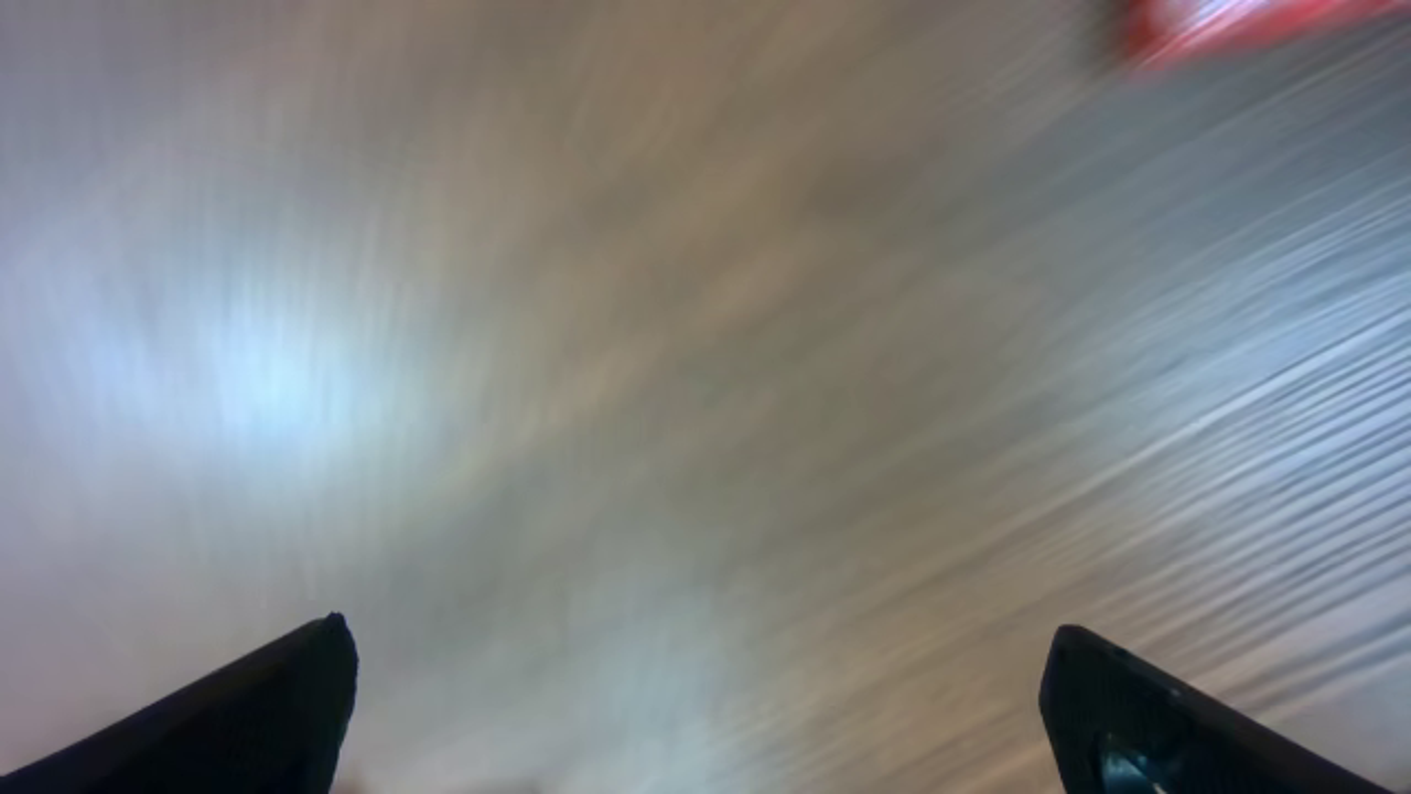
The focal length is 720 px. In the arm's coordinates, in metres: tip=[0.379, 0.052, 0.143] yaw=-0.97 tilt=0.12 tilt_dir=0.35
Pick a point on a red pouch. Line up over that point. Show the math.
Red pouch: at (1202, 34)
Spot straight below the gripper: (687, 359)
Gap right in the picture ≈ 0.154 m
Gap up in the picture ≈ 0.102 m
Picture right, in the arm's axes = (cos(yaw), sin(yaw)) = (cos(-0.97), sin(-0.97)) = (0.565, -0.825)
Picture up, in the arm's axes = (-sin(yaw), cos(yaw)) = (0.825, 0.565)
Move = gap right × picture right + gap up × picture up = 0.154 × (0.565, -0.825) + 0.102 × (0.825, 0.565) = (0.171, -0.069) m
New position = tip + move = (0.379, 0.052) + (0.171, -0.069) = (0.550, -0.017) m
Distance to move = √(0.171² + (-0.069)²) = 0.184 m
Lined up already (within 0.02 m)? 0.184 ≥ 0.02, so no
